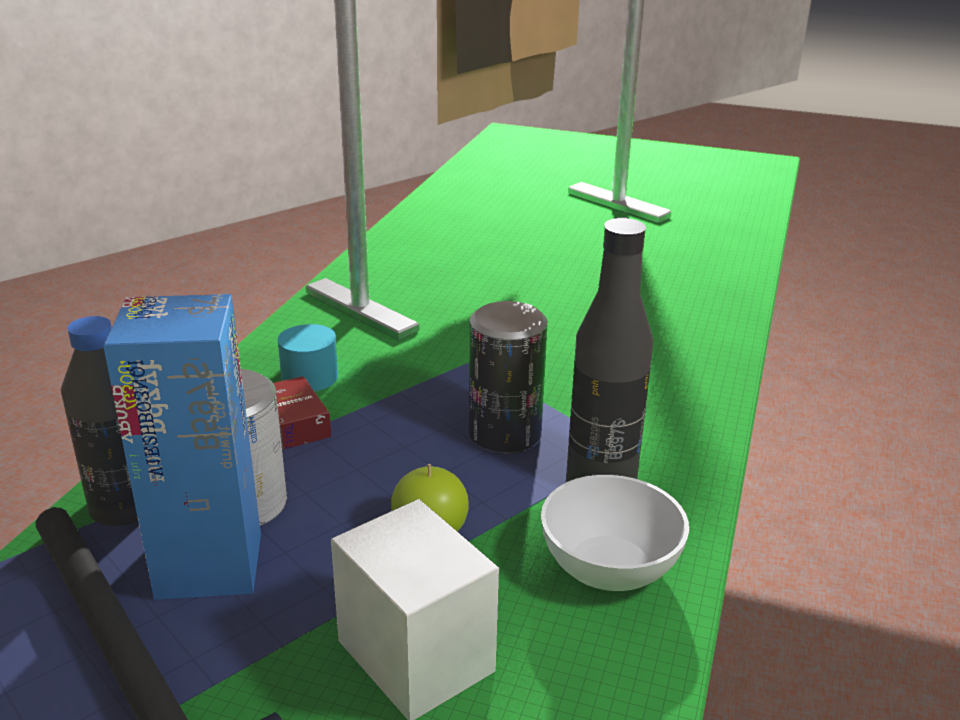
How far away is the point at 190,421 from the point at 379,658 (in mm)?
194

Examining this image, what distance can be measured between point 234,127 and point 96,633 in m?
2.923

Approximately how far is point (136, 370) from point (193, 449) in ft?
0.220

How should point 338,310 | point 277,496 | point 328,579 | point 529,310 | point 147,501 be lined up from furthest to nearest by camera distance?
point 338,310, point 529,310, point 277,496, point 328,579, point 147,501

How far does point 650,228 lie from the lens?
133.3cm

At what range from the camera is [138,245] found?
10.802ft

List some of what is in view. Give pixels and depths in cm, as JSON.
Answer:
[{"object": "cylinder", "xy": [309, 355], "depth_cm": 93.7}, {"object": "bottle", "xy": [612, 363], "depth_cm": 74.7}]

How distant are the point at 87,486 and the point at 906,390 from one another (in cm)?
228.8

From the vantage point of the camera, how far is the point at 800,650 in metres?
1.774

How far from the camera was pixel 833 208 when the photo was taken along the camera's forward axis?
370.3cm

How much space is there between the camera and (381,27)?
356.6cm

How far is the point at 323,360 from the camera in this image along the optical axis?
3.107 ft

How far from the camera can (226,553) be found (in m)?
0.692

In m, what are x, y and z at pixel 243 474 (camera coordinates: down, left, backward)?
(0.080, 0.165, -0.688)

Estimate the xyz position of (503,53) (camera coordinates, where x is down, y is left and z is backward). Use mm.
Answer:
(-341, -26, -1097)

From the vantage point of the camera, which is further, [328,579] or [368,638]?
[328,579]

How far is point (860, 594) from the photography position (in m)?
1.902

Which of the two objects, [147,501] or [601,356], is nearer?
[147,501]
